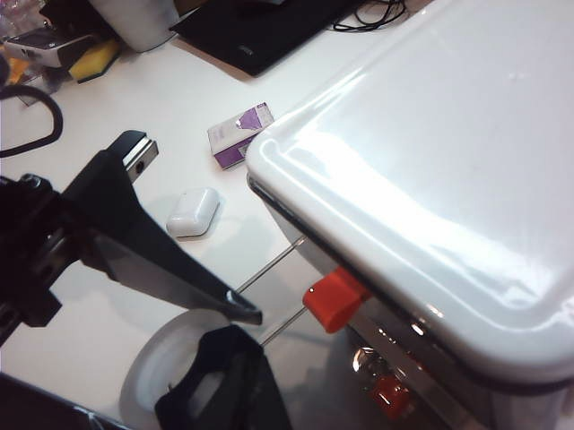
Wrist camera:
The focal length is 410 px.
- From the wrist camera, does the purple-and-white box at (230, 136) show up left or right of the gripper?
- left
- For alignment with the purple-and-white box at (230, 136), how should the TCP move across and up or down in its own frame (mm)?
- 66 mm to the left and 78 mm down
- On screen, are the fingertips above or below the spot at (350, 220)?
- below
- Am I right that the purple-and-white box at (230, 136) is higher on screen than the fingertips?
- yes
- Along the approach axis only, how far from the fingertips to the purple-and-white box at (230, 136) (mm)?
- roughly 356 mm
